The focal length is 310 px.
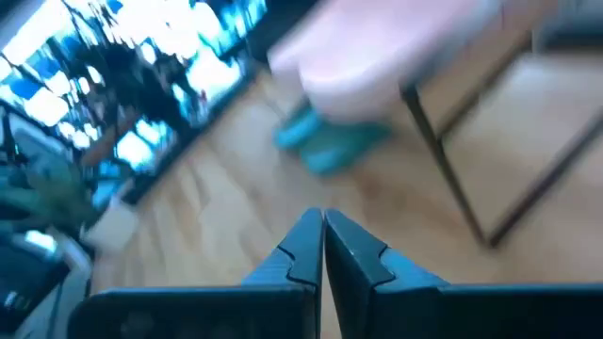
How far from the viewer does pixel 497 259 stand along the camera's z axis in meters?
0.230

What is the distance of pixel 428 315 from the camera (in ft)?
0.137

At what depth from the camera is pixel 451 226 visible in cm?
26.4

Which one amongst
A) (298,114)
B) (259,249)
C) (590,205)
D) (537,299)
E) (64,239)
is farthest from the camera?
(64,239)

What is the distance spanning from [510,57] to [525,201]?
0.592 feet

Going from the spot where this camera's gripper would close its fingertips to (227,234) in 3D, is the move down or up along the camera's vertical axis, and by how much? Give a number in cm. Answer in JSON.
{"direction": "down", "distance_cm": 7.3}

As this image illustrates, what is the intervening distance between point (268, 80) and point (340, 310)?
0.650 m

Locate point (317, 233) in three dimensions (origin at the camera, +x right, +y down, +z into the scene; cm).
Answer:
(0.5, 1.7, 8.2)

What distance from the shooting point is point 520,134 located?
0.276 meters

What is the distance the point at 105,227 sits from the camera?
2.051 feet

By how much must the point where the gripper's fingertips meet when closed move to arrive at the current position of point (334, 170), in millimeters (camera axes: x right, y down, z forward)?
(33, -17, 277)

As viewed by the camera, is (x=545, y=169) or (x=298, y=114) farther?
(x=298, y=114)

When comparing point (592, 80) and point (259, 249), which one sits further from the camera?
point (259, 249)

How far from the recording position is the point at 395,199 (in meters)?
0.311

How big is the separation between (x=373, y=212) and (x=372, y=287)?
0.865 feet

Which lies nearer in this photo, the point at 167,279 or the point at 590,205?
the point at 590,205

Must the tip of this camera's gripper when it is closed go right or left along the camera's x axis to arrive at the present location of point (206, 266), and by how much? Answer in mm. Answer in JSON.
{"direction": "left", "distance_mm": 136}

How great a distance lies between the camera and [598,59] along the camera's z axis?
27.5 cm

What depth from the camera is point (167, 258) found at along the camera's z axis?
0.487 meters

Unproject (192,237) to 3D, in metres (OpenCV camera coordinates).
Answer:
(-0.168, 0.107, 0.480)

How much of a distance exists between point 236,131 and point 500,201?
0.491 metres

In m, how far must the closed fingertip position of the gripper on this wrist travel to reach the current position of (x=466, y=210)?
0.202

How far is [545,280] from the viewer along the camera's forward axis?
0.207 metres

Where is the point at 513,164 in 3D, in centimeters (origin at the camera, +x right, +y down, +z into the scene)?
(18.7, -0.5, 26.5)

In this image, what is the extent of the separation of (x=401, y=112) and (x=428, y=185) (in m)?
0.116

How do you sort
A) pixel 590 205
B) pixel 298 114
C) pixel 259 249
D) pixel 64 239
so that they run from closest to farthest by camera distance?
pixel 590 205, pixel 259 249, pixel 298 114, pixel 64 239

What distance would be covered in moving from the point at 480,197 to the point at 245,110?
0.507 meters
